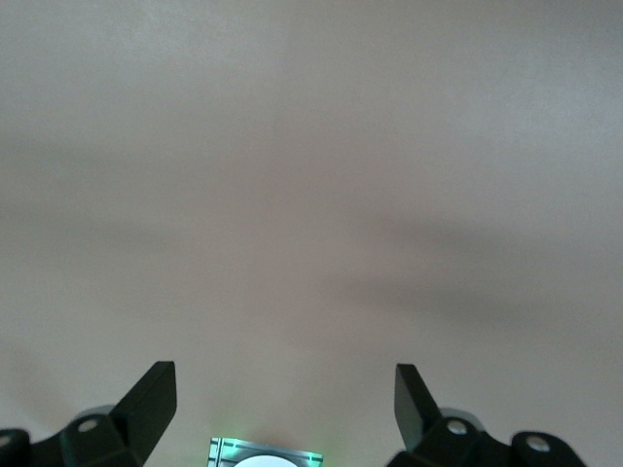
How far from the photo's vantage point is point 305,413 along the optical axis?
62.6 cm

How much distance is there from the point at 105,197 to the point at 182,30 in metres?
0.241

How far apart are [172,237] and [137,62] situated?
0.229m

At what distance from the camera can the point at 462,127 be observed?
0.482 meters

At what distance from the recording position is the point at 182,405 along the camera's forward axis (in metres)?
0.623

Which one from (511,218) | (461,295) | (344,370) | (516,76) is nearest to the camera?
(516,76)

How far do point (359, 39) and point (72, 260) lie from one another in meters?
0.498

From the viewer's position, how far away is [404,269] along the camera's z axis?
1.784 feet

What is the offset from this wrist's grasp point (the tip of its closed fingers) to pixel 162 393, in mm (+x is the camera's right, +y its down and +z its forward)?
(-45, -2, -27)

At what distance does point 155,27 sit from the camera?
1.475 feet

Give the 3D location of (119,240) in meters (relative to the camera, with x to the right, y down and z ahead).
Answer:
(-0.278, 0.008, 0.534)

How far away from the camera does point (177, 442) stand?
0.648m

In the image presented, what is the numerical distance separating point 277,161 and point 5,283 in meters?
0.450

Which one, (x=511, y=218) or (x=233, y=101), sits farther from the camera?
(x=511, y=218)

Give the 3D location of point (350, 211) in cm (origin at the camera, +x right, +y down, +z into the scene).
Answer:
(5.1, -3.2, 51.8)

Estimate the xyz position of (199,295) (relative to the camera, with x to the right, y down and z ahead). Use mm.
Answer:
(-171, 90, 560)

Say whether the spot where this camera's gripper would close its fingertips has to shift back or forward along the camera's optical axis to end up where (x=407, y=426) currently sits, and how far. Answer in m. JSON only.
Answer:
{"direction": "back", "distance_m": 0.035}

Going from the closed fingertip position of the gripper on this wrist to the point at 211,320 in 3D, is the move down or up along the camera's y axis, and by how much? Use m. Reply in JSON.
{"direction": "down", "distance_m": 0.071}

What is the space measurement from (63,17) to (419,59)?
0.431 meters

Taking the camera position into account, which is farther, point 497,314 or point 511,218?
point 497,314

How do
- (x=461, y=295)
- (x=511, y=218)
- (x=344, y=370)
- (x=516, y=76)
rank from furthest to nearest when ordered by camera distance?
1. (x=344, y=370)
2. (x=461, y=295)
3. (x=511, y=218)
4. (x=516, y=76)

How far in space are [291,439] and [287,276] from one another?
306 millimetres

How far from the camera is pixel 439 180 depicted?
0.504 m

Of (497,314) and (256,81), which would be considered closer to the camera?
(256,81)

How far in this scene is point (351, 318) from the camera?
0.569 m

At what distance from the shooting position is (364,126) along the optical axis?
483mm

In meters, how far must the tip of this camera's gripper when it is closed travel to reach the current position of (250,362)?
0.464
